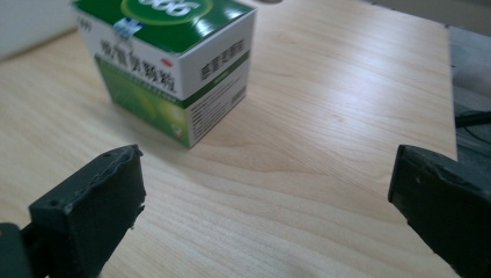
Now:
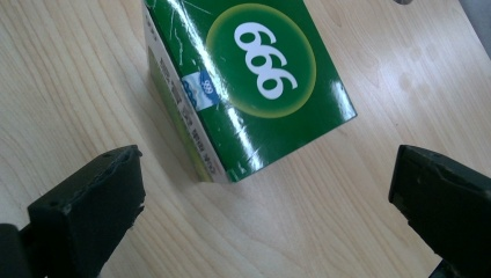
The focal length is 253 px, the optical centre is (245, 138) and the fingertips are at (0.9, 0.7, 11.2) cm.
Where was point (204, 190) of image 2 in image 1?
[195, 153]
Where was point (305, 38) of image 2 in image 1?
out of view
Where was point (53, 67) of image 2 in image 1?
[33, 127]
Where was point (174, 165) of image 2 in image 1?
[160, 147]
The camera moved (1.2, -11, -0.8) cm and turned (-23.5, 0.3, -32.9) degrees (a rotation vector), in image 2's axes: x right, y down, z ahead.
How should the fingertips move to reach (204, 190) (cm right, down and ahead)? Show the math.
Same point in image 1: (195, 153)
Lens distortion: small
Without the rotation = (195, 153) rotated by (23.5, -0.3, 32.9) degrees = (220, 18)
Shift in y = 18 - 190 = -172 px
Pixels from centre = 18 - 138 = -120 px
Depth = (focal length × move down - pixels from centre × move ahead) / shift = (253 × (-11) - (-120) × (-0.8)) / (-172) = (-2783 - 96) / (-172) = -2879 / (-172) = 16.7 cm
Right of the camera = (x - centre x) × depth / focal length = (204 - 245) × 16.7 / 253 = -2.7 cm
Down from the camera = (y - centre y) × depth / focal length = (190 - 138) × 16.7 / 253 = 3.4 cm
From the fingertips = (right, down, depth) - fingertips = (-2.7, 3.4, 16.7) - (0.9, 0.7, 11.2) = (-3.6, 2.7, 5.5) cm
Would closing now pinch that exact spot? no
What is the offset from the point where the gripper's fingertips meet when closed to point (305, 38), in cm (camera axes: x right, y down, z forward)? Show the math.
Same point in image 1: out of view, so can't triangulate
Depth ≈ 12.0 cm
Right of the camera = (x - centre x) × depth / focal length = (305 - 245) × 12.0 / 253 = 2.8 cm
Down from the camera = (y - centre y) × depth / focal length = (38 - 138) × 12.0 / 253 = -4.7 cm
From the fingertips = (right, down, depth) - fingertips = (2.8, -4.7, 12.0) - (0.9, 0.7, 11.2) = (1.9, -5.4, 0.8) cm
Would closing now pinch that exact spot? no
